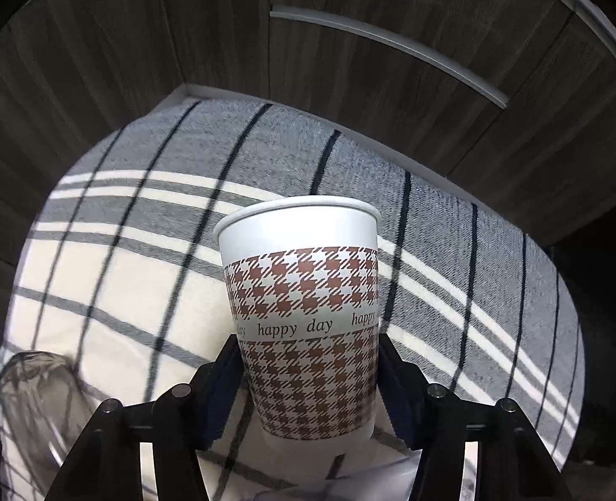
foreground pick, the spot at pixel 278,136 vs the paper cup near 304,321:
The paper cup near 304,321.
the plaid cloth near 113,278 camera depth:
138 millimeters.
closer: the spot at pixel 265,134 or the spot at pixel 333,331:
The spot at pixel 333,331.
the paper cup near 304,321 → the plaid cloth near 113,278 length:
140 millimeters.
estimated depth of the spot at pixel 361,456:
115 millimeters.
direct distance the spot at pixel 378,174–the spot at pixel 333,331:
136 millimeters.
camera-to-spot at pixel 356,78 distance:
553 millimeters.
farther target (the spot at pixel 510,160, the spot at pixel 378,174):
The spot at pixel 510,160.
